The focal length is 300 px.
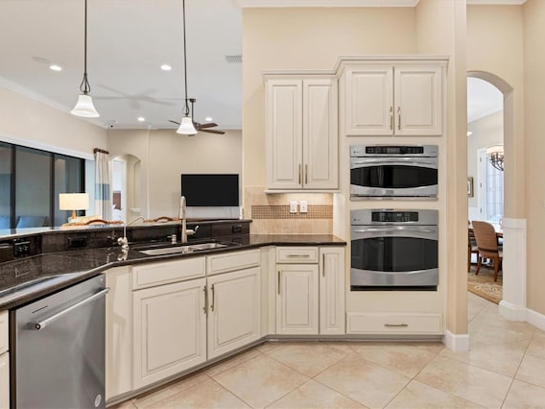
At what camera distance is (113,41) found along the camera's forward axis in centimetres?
368

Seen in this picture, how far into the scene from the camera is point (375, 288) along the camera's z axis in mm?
2622

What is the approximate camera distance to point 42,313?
1.26m

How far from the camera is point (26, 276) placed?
1433mm

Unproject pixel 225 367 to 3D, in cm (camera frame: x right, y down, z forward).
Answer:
(-35, 122, 223)

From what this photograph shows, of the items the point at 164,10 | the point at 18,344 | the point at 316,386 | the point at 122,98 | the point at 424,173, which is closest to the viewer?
the point at 18,344

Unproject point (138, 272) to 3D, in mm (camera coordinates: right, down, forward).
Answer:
(-827, 417, 1829)

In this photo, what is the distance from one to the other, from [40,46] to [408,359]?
5.34m

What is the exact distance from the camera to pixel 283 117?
9.30ft

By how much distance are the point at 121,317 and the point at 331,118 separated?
233 centimetres

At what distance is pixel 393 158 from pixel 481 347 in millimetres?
1754

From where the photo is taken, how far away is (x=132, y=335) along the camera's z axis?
1.81 meters

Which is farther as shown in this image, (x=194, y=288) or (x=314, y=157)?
(x=314, y=157)

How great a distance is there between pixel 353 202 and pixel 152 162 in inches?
264

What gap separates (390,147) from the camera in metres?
2.62

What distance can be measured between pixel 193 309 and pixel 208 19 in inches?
119

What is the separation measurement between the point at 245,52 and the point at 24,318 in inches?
119

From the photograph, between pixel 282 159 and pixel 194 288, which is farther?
pixel 282 159

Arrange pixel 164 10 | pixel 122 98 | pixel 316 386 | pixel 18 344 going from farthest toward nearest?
pixel 122 98 > pixel 164 10 > pixel 316 386 > pixel 18 344

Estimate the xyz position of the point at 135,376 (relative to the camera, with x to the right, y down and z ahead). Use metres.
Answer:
(-0.84, 1.06, 1.82)

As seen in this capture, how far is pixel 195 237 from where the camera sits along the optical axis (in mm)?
2841

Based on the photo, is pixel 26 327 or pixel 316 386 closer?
pixel 26 327

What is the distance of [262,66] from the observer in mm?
3223
